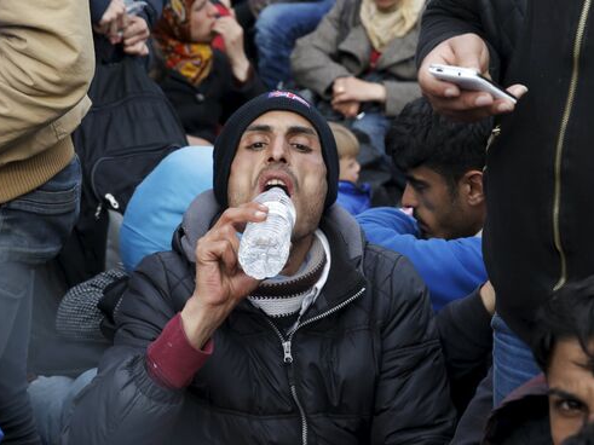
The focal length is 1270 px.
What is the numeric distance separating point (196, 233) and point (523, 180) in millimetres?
915

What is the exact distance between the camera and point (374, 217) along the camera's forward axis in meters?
3.60

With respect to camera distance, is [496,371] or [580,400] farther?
[496,371]

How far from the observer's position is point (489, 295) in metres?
2.97

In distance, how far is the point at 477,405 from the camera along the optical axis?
2.58 meters

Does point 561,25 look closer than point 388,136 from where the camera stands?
Yes

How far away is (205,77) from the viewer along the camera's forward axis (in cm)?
548

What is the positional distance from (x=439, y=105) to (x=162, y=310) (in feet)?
3.04

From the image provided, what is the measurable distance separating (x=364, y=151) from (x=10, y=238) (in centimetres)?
239

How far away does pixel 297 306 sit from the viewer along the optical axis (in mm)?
2824

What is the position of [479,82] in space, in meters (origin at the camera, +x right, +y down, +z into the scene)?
(0.30, -0.23, 2.06)

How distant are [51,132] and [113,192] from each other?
3.21 ft

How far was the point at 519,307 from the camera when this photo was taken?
2307 millimetres

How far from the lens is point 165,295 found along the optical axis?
9.32ft

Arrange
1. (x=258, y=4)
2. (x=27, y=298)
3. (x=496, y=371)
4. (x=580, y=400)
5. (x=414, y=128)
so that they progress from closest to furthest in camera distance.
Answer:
(x=580, y=400) → (x=496, y=371) → (x=27, y=298) → (x=414, y=128) → (x=258, y=4)

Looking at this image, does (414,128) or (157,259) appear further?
(414,128)

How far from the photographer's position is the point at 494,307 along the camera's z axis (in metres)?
2.97

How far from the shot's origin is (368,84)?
204 inches

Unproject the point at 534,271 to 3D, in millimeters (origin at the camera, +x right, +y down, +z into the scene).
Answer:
(420, 87, 2252)

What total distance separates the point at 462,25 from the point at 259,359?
34.1 inches

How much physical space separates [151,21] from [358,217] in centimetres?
103

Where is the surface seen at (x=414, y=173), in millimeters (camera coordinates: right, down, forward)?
(344, -144, 3720)

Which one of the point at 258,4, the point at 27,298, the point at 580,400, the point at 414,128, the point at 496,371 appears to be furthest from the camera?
the point at 258,4
